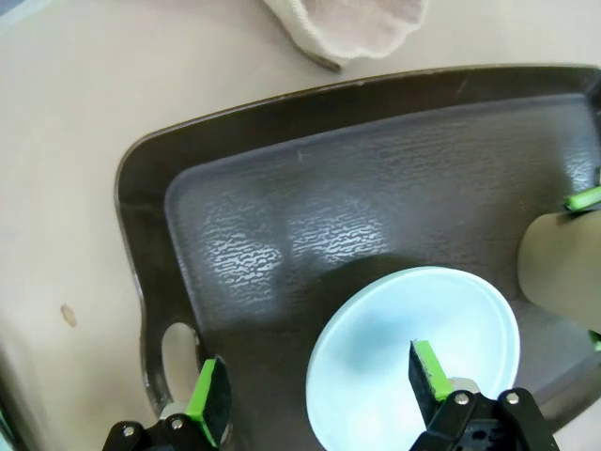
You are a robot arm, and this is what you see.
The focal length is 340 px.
- measured depth of the surface at (183, 51): 17.0cm
- viewer distance to the surface at (378, 293): 15.7cm
- the surface at (72, 31) depth (from camera): 15.4cm
- the surface at (246, 144) distance to camera: 17.7cm
